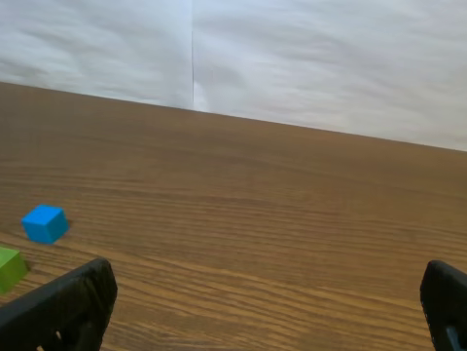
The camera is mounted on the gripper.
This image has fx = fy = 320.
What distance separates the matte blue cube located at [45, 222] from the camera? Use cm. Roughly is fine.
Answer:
About 31 centimeters.
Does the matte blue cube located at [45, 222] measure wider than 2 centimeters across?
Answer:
Yes.
